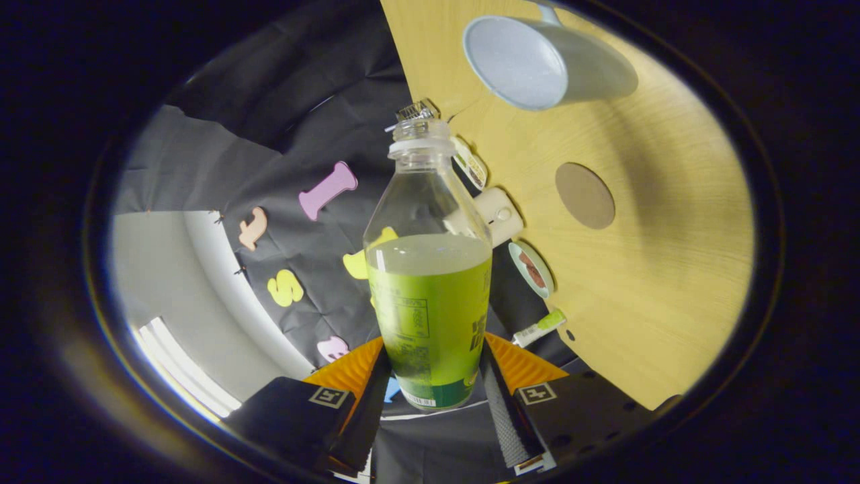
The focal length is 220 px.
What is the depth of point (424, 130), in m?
0.089
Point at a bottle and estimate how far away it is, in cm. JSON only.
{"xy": [428, 256], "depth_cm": 8.6}
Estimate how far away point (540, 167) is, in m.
0.318
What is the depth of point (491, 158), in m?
0.502
